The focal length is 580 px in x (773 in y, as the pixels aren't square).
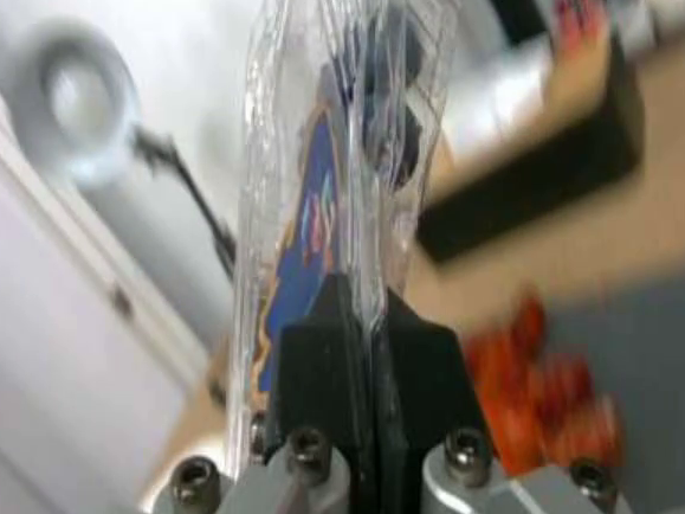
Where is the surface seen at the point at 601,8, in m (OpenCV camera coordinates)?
(0.431, -0.310, 0.998)

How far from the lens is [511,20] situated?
2.661 feet

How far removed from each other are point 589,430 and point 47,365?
949mm

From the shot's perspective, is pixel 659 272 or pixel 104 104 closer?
pixel 659 272

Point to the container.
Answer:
[353,74]

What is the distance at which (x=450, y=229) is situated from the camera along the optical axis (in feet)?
2.030

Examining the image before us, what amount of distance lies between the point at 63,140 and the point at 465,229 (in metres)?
0.426

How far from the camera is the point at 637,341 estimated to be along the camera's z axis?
1.389 ft

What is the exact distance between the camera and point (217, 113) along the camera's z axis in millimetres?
905

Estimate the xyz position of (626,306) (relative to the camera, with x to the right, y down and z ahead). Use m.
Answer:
(0.216, 0.029, 0.451)

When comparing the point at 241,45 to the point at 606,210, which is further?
the point at 241,45

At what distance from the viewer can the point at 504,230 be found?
598 mm

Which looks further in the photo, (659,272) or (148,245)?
(148,245)

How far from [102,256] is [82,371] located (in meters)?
0.157

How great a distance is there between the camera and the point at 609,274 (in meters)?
0.484

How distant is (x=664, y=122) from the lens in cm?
55.4

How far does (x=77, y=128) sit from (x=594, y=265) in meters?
0.510

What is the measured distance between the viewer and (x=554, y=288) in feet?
1.702
